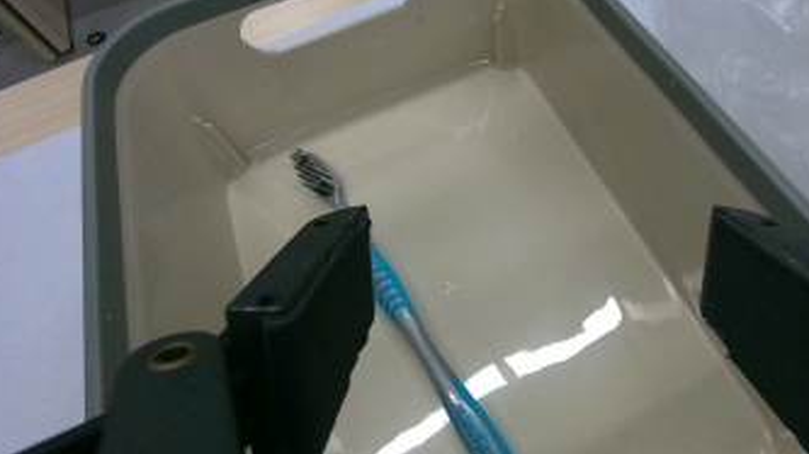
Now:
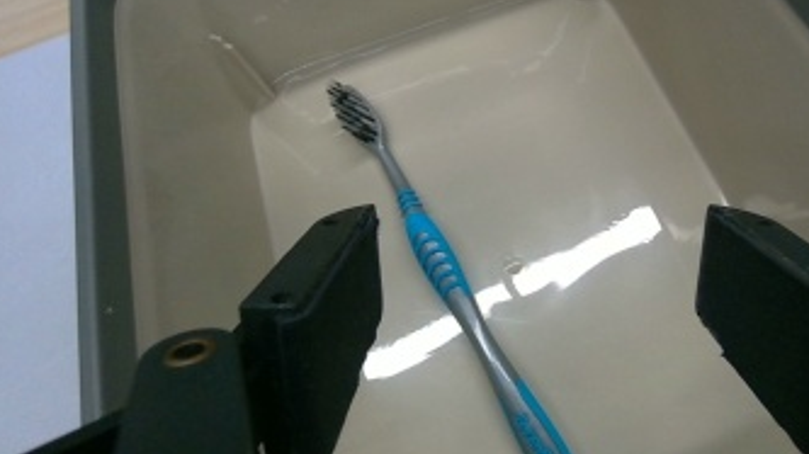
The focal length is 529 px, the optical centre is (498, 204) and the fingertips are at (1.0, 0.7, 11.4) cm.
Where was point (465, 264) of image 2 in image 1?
[410, 289]
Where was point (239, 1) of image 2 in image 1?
[217, 89]
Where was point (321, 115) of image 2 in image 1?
[286, 178]
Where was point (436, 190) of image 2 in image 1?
[385, 232]
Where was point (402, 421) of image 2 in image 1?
[361, 432]
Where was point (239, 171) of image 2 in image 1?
[216, 228]
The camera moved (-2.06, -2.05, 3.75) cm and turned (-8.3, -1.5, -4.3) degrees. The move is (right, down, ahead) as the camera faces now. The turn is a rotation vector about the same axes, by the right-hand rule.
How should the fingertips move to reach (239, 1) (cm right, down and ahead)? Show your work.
Match in image 1: (217, 89)
Lens distortion: small, but there's too little parallax to triangulate reliably
Depth ≈ 20.1 cm
Right of the camera = (x − centre x) × depth / focal length = (239 − 498) × 20.1 / 529 = -9.8 cm
Down from the camera = (y − centre y) × depth / focal length = (1 − 204) × 20.1 / 529 = -7.7 cm
Offset = (right, down, depth) − fingertips = (-9.8, -7.7, 20.1) − (1.0, 0.7, 11.4) = (-10.8, -8.4, 8.7) cm
Between the fingers? no
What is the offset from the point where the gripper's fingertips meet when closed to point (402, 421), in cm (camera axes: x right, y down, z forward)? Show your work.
Match in image 1: (361, 432)
Lens distortion: small
Corrected for the turn = (361, 432) rotated by (8.3, 1.5, 4.3) degrees = (369, 335)
Shift in y = 335 − 421 = -86 px
Pixels from centre = 335 − 204 = 131 px
Depth = (focal length × move down − pixels from centre × move ahead) / shift = (529 × (-2.05) − 131 × 3.75) / (-86) = (-1084.45 − 491.25) / (-86) = -1575.7 / (-86) = 18.3 cm
Right of the camera = (x − centre x) × depth / focal length = (402 − 498) × 18.3 / 529 = -3.3 cm
Down from the camera = (y − centre y) × depth / focal length = (421 − 204) × 18.3 / 529 = 7.5 cm
Offset = (right, down, depth) − fingertips = (-3.3, 7.5, 18.3) − (1.0, 0.7, 11.4) = (-4.3, 6.8, 6.9) cm
Between the fingers? no
